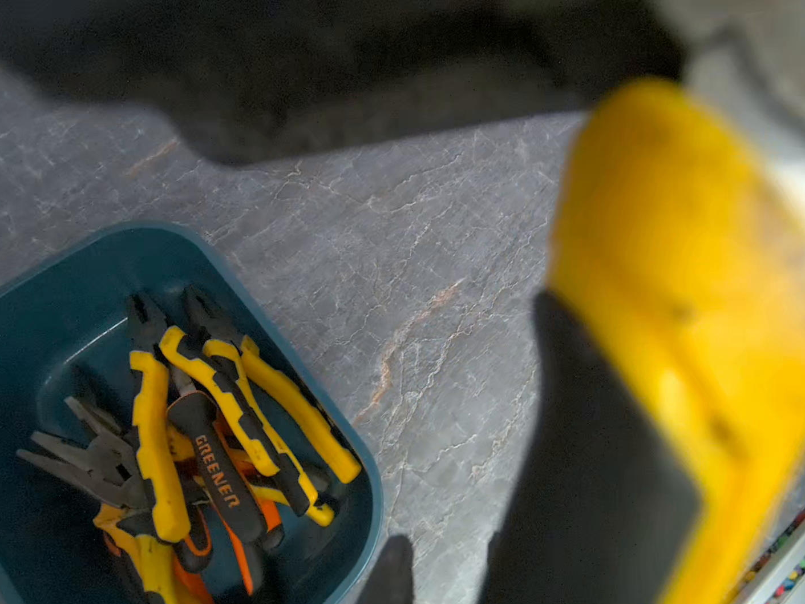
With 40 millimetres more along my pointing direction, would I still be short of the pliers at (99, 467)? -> yes
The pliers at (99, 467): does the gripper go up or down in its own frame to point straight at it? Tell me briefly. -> Move down.
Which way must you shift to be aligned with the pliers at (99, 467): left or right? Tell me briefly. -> Left!
